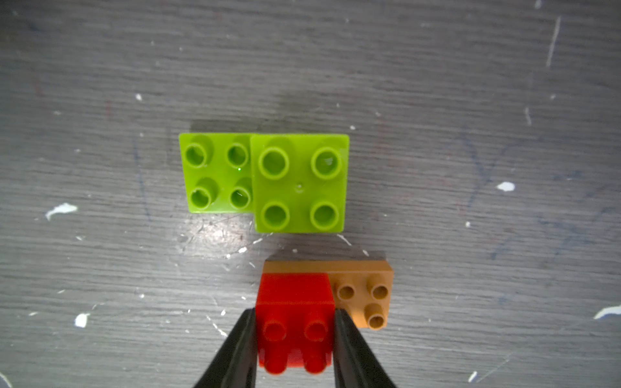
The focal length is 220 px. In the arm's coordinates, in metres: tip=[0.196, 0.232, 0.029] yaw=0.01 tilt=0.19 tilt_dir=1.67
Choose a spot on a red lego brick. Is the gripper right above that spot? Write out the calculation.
Red lego brick: pixel (294, 299)
Where the gripper would land: (303, 319)
Offset right in the image ≈ -0.004 m
Offset up in the image ≈ 0.015 m
Image right, in the arm's axes = (cos(yaw), sin(yaw)) = (cos(0.01), sin(0.01)) = (1.000, 0.010)
Image up, in the arm's axes = (-sin(yaw), cos(yaw)) = (-0.010, 1.000)
Move = offset right × image right + offset up × image up = -0.004 × (1.000, 0.010) + 0.015 × (-0.010, 1.000) = (-0.004, 0.015) m
New position = tip + move = (0.196, 0.232) + (-0.004, 0.015) = (0.192, 0.247) m
Length of the move = √((-0.004)² + 0.015²) = 0.016 m
Lined up (within 0.02 m)? 0.016 < 0.02, so yes
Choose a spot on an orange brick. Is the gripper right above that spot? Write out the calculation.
Orange brick: pixel (361, 279)
Where the gripper would land: (303, 319)
Offset right in the image ≈ 0.026 m
Offset up in the image ≈ 0.013 m
Image right, in the arm's axes = (cos(yaw), sin(yaw)) = (cos(0.01), sin(0.01)) = (1.000, 0.010)
Image up, in the arm's axes = (-sin(yaw), cos(yaw)) = (-0.010, 1.000)
Move = offset right × image right + offset up × image up = 0.026 × (1.000, 0.010) + 0.013 × (-0.010, 1.000) = (0.026, 0.013) m
New position = tip + move = (0.196, 0.232) + (0.026, 0.013) = (0.222, 0.245) m
Length of the move = √(0.026² + 0.013²) = 0.029 m
Lined up (within 0.02 m)? 0.029 ≥ 0.02, so no
